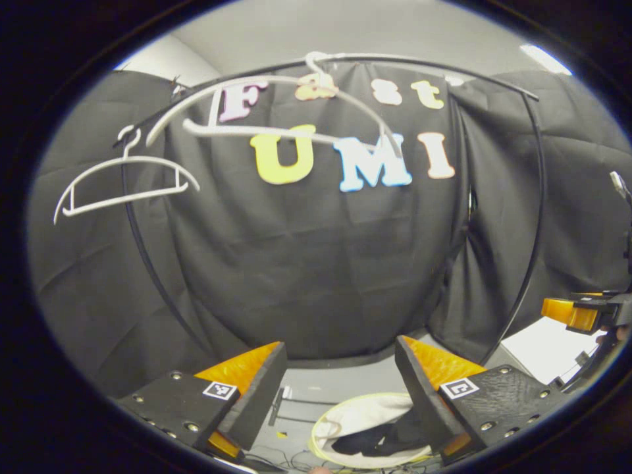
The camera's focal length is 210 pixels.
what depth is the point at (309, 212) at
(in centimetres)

98.2cm

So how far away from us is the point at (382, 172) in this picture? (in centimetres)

94.3cm

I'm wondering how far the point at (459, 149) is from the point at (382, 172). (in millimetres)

481mm

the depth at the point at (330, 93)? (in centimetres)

88.3cm

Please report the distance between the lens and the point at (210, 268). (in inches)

37.1in

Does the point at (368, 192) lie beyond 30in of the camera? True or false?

true

